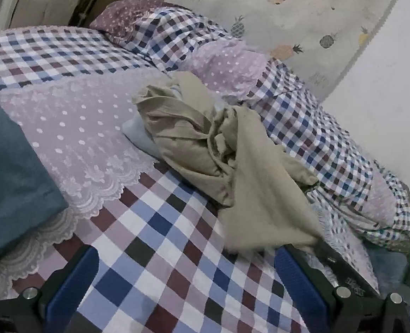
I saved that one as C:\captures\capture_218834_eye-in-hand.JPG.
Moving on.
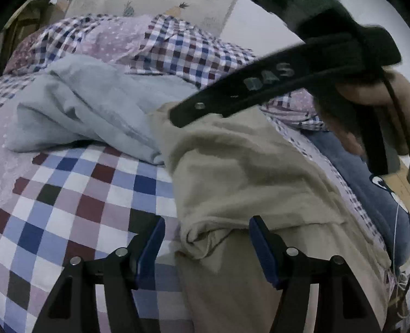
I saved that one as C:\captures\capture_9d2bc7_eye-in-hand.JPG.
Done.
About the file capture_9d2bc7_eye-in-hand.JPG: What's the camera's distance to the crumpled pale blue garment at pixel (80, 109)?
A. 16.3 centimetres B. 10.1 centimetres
A
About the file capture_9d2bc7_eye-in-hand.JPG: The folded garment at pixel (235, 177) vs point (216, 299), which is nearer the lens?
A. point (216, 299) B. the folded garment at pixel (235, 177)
A
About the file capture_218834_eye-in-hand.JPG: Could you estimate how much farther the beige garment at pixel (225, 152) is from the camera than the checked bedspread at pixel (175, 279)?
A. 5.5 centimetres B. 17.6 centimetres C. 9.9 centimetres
C
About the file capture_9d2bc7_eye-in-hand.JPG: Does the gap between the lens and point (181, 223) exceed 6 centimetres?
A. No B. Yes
B
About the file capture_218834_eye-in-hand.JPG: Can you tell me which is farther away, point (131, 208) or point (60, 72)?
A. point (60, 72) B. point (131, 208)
A
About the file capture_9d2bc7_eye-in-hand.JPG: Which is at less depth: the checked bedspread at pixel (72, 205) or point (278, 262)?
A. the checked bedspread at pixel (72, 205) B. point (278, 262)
B
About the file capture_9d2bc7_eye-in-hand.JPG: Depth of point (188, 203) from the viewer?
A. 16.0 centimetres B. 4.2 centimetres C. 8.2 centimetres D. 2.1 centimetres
A
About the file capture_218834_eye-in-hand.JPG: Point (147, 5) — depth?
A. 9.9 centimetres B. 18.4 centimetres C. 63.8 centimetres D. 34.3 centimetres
C
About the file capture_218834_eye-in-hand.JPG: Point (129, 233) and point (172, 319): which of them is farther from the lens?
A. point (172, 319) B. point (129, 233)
B
